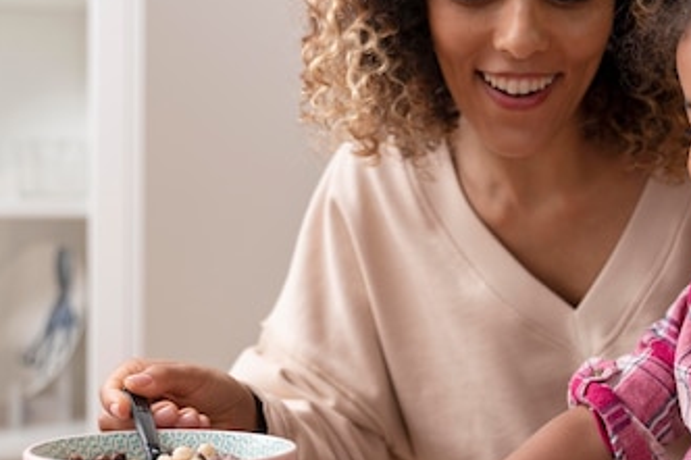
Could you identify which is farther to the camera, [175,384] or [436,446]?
[436,446]

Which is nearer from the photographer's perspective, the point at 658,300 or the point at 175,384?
the point at 175,384

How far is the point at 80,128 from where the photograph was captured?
3.35 meters

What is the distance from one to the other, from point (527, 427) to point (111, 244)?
65.0 inches

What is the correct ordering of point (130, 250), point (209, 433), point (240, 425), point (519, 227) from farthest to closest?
point (130, 250), point (519, 227), point (240, 425), point (209, 433)

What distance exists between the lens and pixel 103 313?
10.1 feet

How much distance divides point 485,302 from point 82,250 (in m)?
1.86

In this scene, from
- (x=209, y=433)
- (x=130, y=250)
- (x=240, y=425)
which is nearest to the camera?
(x=209, y=433)

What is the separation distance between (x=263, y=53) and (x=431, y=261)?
1682 mm

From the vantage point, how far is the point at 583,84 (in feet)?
5.05

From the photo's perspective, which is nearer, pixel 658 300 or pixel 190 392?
pixel 190 392

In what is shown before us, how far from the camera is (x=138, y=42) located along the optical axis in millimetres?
3109

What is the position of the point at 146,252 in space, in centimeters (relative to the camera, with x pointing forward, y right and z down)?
(315, -42, 5)

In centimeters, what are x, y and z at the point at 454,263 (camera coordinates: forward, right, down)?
(165, 12, 4)

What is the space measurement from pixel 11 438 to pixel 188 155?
0.71 metres

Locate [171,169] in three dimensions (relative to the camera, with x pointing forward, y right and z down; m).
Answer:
(3.18, -0.37, -0.13)

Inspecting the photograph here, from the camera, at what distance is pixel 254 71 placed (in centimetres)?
326

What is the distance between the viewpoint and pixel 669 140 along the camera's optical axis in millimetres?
1583

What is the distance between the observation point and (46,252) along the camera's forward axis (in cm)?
330

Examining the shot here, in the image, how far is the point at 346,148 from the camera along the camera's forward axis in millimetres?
1768

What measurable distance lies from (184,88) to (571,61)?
1.80 meters

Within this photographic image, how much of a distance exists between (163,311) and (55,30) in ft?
2.28

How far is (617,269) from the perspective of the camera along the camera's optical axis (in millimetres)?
1557
